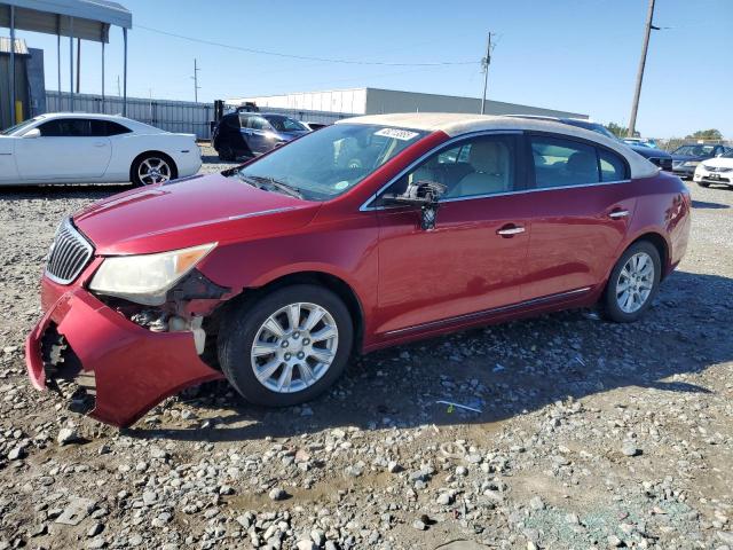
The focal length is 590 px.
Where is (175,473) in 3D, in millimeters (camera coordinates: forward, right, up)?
(2756, -896, -933)

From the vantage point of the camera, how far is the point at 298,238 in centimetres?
317

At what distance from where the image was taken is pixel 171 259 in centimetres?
294

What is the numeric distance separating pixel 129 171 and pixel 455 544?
9784 mm

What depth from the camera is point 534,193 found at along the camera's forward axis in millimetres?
4137

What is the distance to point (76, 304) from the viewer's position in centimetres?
295

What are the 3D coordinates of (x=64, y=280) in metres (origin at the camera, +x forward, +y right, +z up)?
(3.20, -1.65, -0.03)

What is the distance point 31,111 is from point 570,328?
19118mm

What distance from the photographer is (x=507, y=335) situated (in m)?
4.60

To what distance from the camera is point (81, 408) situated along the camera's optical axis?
3.22 meters

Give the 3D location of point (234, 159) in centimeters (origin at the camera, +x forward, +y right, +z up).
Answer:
(1861, -419, 365)

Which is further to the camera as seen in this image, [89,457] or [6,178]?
[6,178]

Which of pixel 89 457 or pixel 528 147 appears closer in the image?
pixel 89 457

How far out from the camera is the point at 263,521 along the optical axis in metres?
2.48

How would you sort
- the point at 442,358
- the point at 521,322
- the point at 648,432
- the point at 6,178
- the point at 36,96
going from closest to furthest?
the point at 648,432
the point at 442,358
the point at 521,322
the point at 6,178
the point at 36,96

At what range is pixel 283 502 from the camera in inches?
103

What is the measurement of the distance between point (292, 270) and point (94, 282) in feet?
3.32

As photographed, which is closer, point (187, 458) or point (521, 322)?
point (187, 458)

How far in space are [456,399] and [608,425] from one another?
0.89 m

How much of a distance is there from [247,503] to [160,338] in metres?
0.89

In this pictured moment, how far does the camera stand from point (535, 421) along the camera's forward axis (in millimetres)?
3436

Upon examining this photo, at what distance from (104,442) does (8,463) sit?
1.37ft

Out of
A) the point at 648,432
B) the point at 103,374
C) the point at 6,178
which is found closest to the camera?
the point at 103,374
